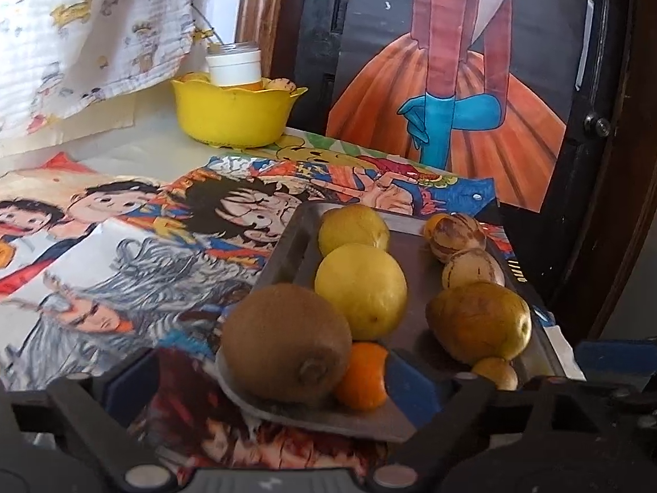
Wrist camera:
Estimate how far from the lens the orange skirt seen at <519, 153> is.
35.4 inches.
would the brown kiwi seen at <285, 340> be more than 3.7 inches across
No.
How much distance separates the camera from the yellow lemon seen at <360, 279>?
9.0 inches.
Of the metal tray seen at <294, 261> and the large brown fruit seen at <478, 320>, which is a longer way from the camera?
The metal tray.
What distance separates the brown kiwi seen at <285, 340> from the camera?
6.6 inches.
